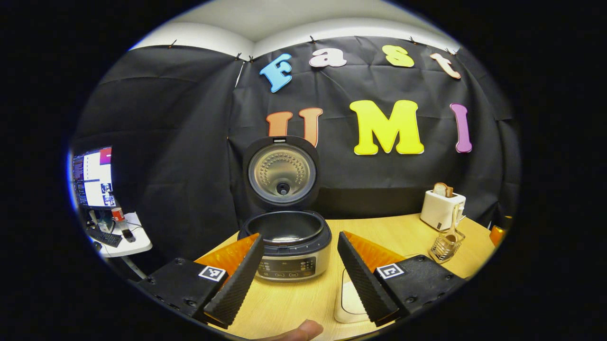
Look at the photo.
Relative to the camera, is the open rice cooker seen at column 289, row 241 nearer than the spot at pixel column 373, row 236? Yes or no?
yes

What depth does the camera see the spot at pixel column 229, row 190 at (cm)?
82.6

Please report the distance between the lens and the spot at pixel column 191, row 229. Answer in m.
0.623

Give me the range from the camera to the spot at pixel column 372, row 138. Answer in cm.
60.0

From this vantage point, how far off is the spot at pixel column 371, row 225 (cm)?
56.2

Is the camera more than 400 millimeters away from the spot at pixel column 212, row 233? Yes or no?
yes

